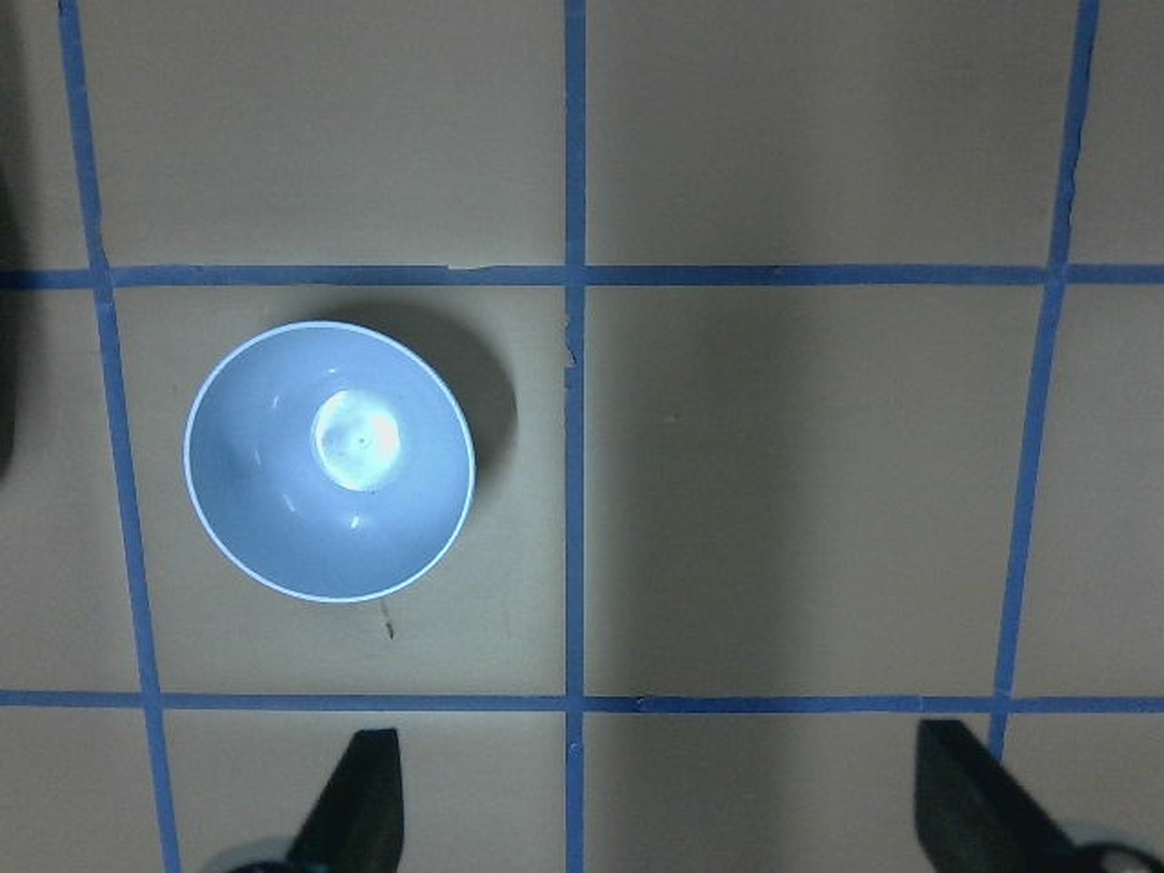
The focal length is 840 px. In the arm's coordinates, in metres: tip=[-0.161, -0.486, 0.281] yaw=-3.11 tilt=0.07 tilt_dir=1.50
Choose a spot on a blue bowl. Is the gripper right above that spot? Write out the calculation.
Blue bowl: pixel (333, 471)
Going straight down, the gripper lands at: (618, 450)
Gap right in the picture ≈ -0.151 m
Gap up in the picture ≈ -0.010 m
Picture right, in the arm's axes = (cos(yaw), sin(yaw)) = (cos(-3.11), sin(-3.11)) = (-1.000, -0.032)
Picture up, in the arm's axes = (-sin(yaw), cos(yaw)) = (0.032, -1.000)
Move = gap right · picture right + gap up · picture up = -0.151 · (-1.000, -0.032) + (-0.010) · (0.032, -1.000) = (0.151, 0.015) m
Goal = tip + move = (-0.161, -0.486) + (0.151, 0.015) = (-0.010, -0.471) m
Length of the move = √(0.151² + 0.015²) = 0.152 m
Lined up (within 0.02 m)? 0.152 ≥ 0.02, so no
